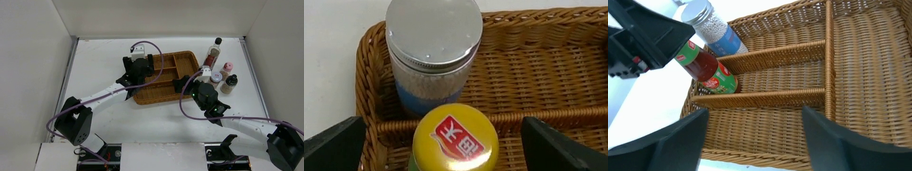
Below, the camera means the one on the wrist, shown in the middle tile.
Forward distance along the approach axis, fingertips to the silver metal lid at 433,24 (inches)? 2.4
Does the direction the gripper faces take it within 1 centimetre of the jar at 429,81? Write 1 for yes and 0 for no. 0
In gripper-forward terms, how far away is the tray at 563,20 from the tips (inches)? 6.4
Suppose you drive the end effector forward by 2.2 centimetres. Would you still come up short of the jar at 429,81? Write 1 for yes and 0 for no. 1
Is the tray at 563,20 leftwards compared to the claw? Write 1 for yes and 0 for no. 0
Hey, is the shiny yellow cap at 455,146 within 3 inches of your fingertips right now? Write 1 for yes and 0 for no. 1
